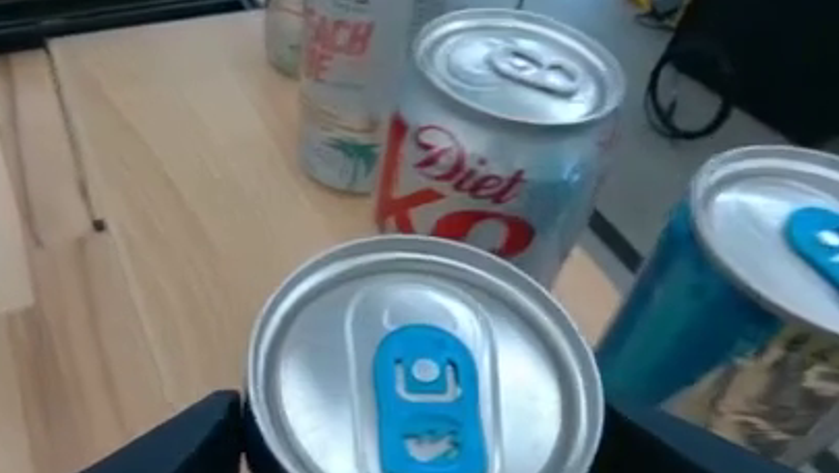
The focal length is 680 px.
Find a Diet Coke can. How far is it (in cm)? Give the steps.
Pixel: (498, 137)
Edge pixels: (401, 103), (604, 169)
Size in the image = √((604 - 401)² + (169 - 103)²) = 213 px
True size ≈ 5.6 cm
Distance = focal length · true size / size in the image = 680 · 5.6 / 213 = 17.9 cm
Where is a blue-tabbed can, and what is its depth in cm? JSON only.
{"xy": [423, 465], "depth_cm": 8.6}
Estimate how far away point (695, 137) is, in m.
2.089
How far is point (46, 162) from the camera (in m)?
0.530
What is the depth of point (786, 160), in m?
0.141
